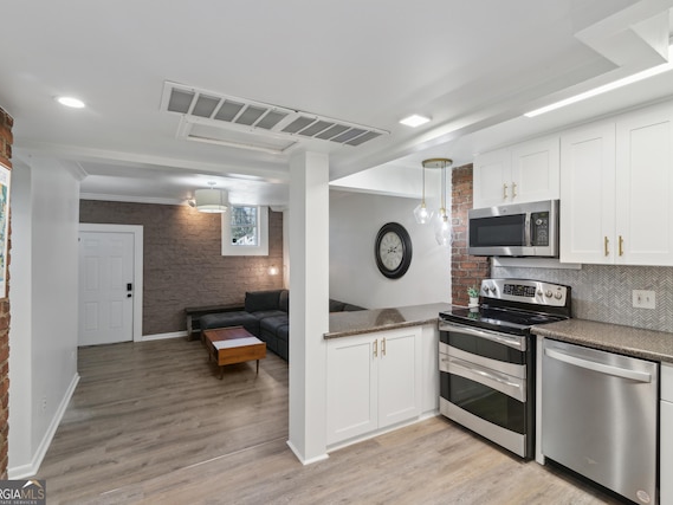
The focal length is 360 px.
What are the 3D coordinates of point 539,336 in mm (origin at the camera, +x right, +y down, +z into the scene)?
(1409, 580, 2454)

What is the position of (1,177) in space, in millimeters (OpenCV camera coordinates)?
(-1650, -368, 1847)

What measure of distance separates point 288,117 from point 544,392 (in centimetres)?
243

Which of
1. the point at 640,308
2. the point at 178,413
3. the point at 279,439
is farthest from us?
the point at 178,413

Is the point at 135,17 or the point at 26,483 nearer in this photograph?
the point at 135,17

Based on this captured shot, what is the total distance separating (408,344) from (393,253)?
6.44 ft

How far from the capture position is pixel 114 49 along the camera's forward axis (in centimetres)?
137

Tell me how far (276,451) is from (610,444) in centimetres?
221

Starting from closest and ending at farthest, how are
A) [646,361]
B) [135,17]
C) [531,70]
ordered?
[135,17], [531,70], [646,361]

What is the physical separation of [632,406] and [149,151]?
11.5ft

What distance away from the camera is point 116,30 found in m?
1.25

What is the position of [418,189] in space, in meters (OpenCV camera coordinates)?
(0.92, -0.70, 4.02)

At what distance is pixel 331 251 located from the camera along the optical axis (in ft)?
21.8

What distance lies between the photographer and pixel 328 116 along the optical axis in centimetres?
205

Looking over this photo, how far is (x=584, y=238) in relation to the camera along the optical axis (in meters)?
2.45

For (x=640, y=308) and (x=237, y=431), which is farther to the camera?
(x=237, y=431)

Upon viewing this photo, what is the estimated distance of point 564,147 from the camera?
2.54 m

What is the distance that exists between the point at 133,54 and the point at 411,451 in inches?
115

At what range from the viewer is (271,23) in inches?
47.7

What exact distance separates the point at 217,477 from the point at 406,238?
3168 millimetres

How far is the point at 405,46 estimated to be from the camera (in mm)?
1341

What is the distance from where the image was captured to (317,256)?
266 cm

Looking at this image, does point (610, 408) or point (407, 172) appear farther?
point (407, 172)
